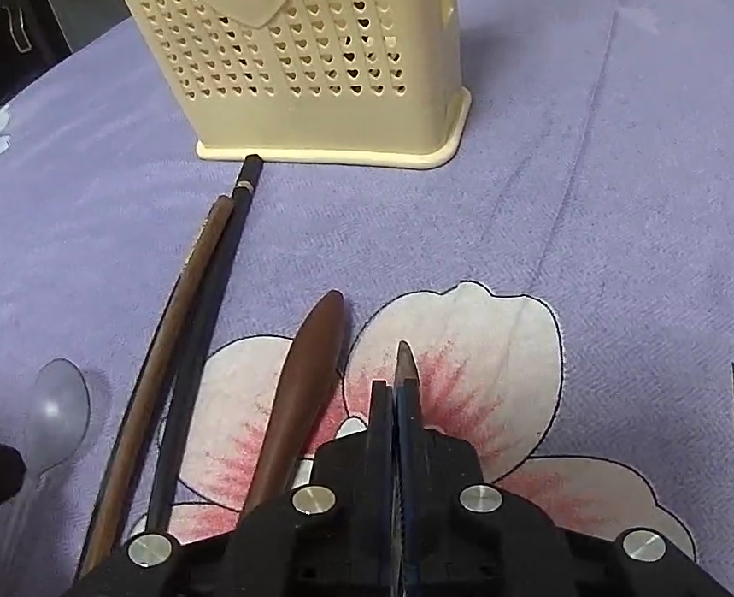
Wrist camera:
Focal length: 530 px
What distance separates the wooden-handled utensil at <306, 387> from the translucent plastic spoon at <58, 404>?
10.2 centimetres
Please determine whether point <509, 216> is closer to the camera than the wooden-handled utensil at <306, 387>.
No
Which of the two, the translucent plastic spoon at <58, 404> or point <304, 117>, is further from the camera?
I'd go with point <304, 117>.
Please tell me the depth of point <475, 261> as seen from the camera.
Close to 18.0 centimetres.
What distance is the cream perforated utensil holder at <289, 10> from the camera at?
It's about 16.9 centimetres away.
